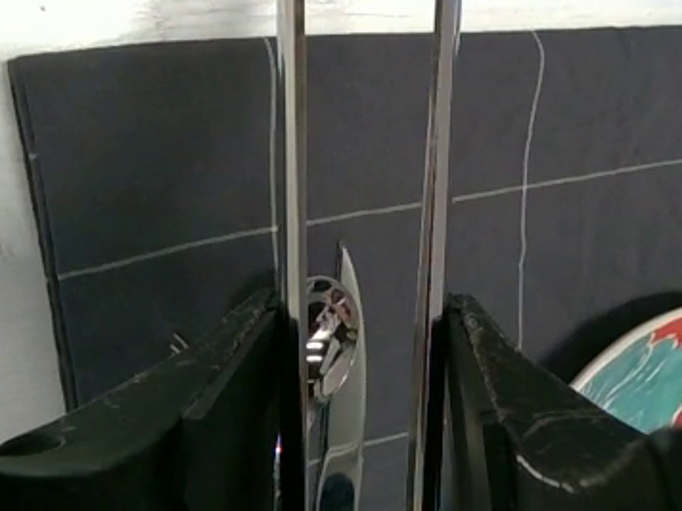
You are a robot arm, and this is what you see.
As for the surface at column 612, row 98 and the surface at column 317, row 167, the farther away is the surface at column 612, row 98.
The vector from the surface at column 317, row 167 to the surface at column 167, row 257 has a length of 5.4 cm.
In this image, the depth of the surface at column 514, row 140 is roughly 26.8 cm.
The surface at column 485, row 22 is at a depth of 25.1 cm.
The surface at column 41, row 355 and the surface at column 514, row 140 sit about 17.1 cm from each other.
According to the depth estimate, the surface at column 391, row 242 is 26.0 cm from the camera.
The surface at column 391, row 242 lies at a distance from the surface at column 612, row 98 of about 10.6 cm.
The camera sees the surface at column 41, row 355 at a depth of 22.3 cm.
